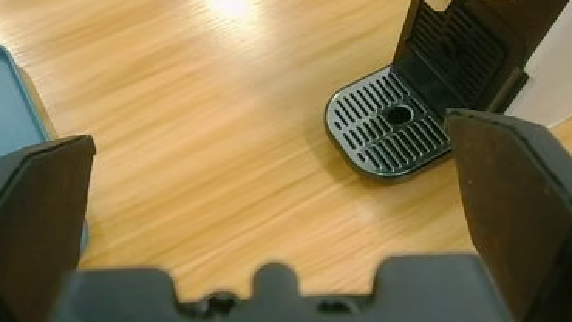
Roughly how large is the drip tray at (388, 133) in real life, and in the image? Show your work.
Physical size: about 8.0 cm
Edges: (356, 83), (415, 170)
Size in the image = sqrt((415 - 356)^2 + (170 - 83)^2) = 105 px
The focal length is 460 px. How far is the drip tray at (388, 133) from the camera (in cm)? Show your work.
Depth = focal length * physical size / size in the image = 460 * 8.0 / 105 = 35.0 cm
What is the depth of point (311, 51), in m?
0.398
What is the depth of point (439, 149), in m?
0.327
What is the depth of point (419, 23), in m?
0.298
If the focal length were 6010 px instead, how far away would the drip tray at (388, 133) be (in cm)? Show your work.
Depth = focal length * physical size / size in the image = 6010 * 8.0 / 105 = 457.9 cm
